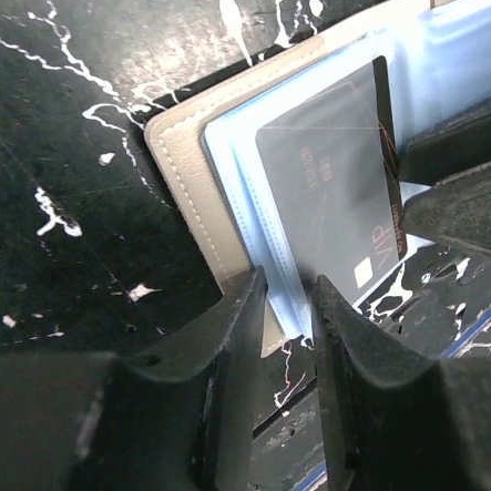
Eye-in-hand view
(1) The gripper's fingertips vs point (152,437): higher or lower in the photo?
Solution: higher
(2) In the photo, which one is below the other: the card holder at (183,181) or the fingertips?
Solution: the fingertips
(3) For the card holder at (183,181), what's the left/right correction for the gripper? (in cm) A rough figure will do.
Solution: 3 centimetres left
